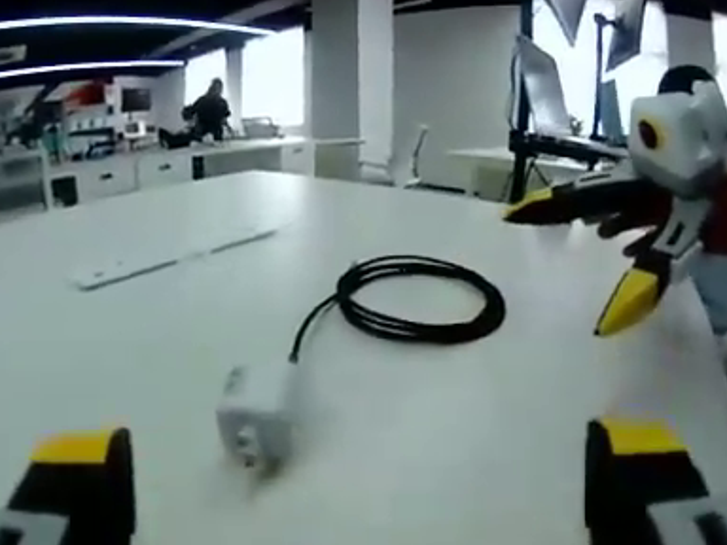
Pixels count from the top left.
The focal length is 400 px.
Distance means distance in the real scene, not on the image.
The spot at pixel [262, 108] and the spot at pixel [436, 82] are 274.4 centimetres apart.
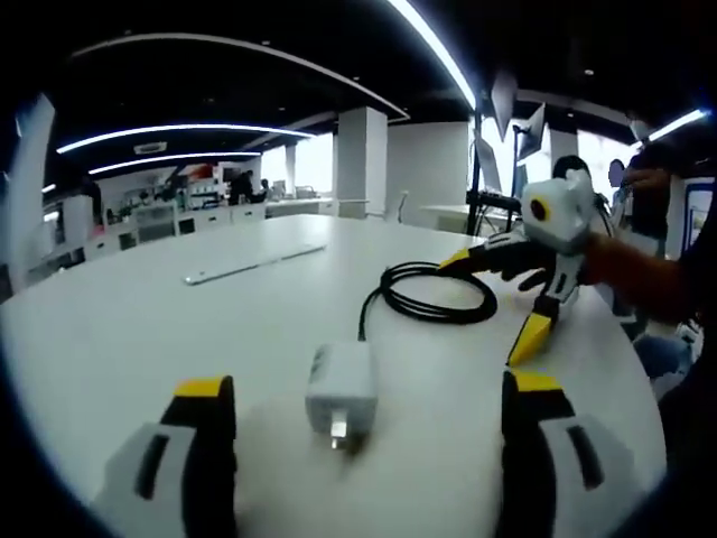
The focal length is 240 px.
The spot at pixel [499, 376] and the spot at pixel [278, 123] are 594.7 centimetres apart.
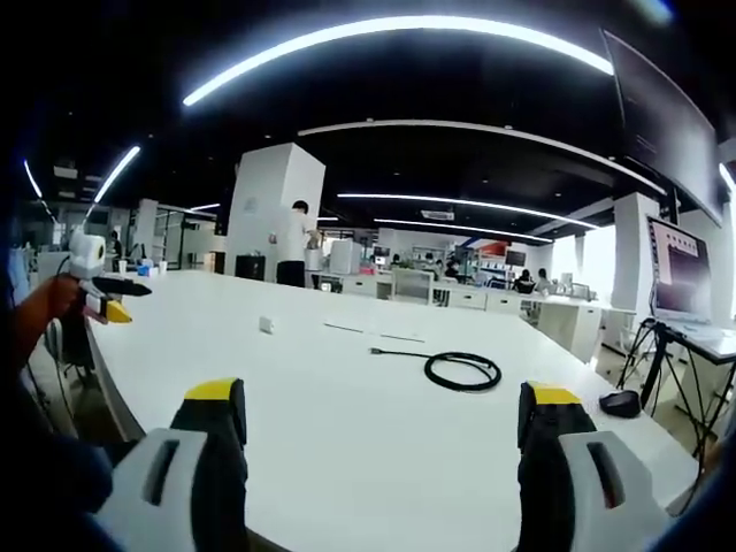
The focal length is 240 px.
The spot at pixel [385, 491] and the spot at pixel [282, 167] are 352.1 centimetres apart.
